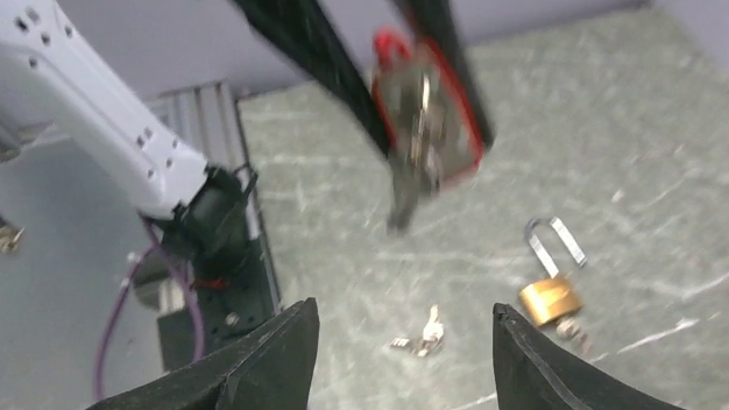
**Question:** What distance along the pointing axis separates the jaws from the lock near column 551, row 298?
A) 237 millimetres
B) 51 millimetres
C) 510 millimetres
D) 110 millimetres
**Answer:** A

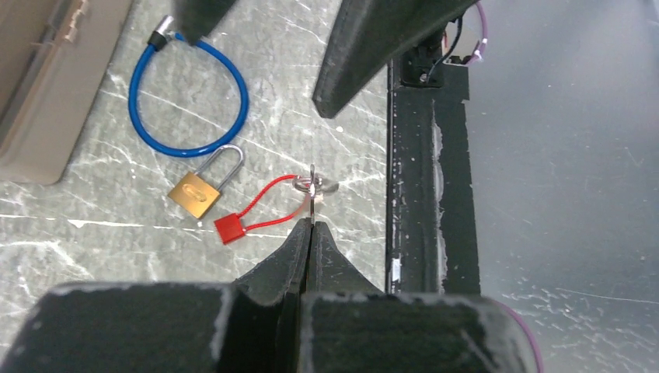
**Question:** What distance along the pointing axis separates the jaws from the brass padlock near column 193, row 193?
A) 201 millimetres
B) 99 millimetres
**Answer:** A

